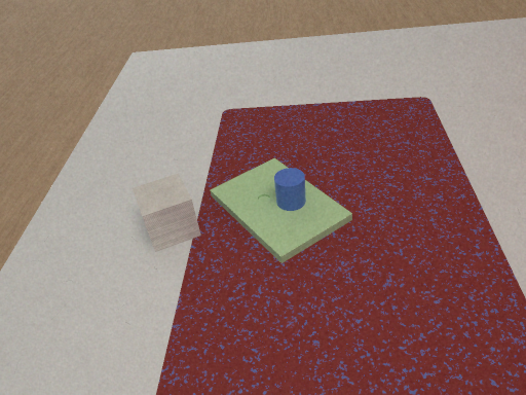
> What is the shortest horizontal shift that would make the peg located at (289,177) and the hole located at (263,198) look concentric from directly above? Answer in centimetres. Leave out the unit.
3.4
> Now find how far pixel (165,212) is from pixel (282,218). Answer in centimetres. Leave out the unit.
13.1
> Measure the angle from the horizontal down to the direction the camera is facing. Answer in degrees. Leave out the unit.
40
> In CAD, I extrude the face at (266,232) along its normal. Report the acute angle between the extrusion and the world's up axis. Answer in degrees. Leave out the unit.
1
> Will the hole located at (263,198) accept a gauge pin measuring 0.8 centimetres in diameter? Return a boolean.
true
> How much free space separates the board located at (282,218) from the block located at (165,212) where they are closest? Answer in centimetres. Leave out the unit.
3.5
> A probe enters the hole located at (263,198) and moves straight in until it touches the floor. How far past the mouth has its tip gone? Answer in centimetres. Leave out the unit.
0.3
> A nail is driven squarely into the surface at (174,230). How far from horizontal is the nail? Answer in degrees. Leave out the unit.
0
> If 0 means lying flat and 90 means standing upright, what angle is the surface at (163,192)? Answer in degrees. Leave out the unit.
0
